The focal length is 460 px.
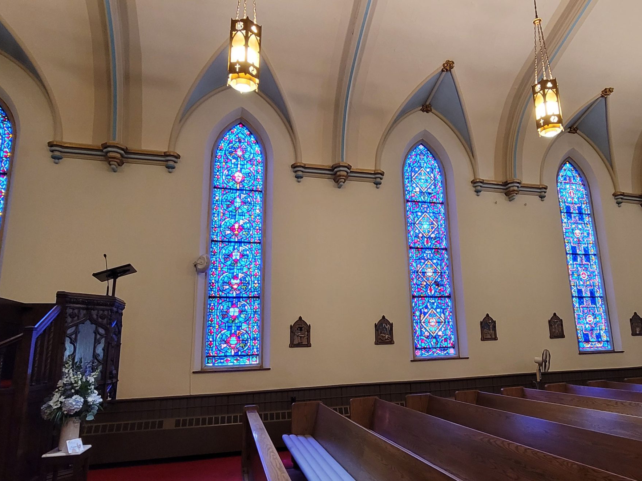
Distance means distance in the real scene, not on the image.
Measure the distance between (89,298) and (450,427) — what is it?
3.93 m

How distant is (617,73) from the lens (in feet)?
28.6

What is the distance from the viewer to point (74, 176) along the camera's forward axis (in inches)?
268

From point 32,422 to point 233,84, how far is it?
3580 mm

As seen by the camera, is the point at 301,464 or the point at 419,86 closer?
the point at 301,464

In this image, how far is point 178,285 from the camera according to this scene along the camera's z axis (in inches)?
270

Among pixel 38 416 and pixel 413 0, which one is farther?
pixel 413 0

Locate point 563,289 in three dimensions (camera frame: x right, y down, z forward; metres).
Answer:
(4.64, 0.94, 8.84)

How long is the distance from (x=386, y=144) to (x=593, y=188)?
4.78 meters

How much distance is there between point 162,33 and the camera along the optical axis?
690cm

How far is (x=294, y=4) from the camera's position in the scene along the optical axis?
22.6 feet

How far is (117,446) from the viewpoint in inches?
237

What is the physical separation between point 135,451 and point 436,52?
7.74 metres

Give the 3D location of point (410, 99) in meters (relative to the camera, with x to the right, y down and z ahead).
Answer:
(1.62, -2.58, 8.39)

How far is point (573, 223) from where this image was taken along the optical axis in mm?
9531

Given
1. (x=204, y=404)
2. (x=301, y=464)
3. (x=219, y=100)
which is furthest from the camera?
(x=219, y=100)

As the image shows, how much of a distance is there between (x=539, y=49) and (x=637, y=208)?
4304 millimetres

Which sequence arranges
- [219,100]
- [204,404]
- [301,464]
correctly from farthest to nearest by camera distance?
1. [219,100]
2. [204,404]
3. [301,464]

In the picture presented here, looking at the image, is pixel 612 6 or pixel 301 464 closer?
pixel 301 464

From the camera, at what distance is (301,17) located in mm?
7067

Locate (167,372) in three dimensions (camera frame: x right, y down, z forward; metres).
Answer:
(-2.19, 1.89, 6.53)

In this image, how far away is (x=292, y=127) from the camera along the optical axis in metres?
7.95

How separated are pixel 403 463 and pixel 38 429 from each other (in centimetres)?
343
